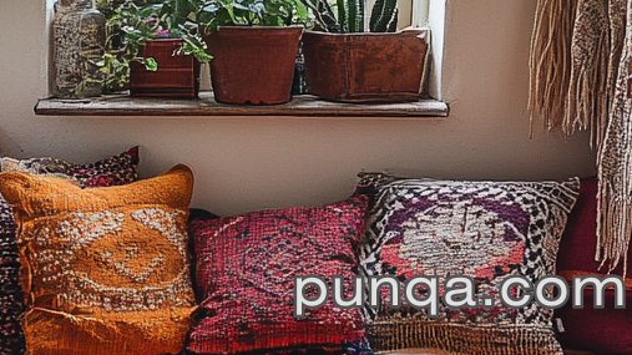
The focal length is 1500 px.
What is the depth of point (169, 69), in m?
3.32
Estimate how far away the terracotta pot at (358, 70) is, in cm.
326.4
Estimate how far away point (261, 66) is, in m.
3.21
